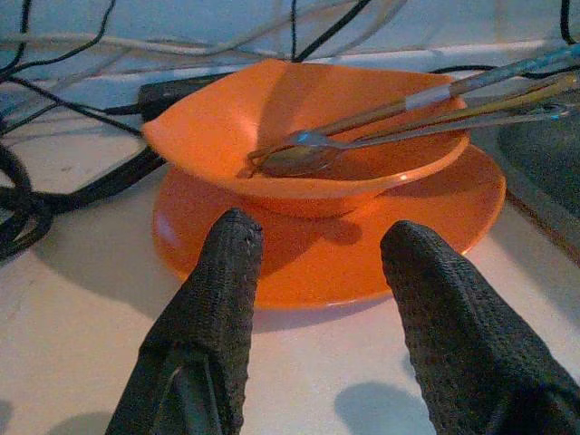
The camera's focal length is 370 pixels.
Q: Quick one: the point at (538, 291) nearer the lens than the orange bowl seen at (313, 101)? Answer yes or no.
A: yes
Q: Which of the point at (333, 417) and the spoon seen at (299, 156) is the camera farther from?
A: the spoon seen at (299, 156)
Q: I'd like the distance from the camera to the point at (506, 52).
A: around 41.9 cm
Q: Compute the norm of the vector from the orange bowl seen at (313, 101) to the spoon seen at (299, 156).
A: around 6.3 cm
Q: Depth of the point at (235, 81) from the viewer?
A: around 28.0 cm
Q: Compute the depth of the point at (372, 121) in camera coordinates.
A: around 24.9 cm
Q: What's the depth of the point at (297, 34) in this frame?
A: around 36.7 cm
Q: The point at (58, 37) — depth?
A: around 34.3 cm
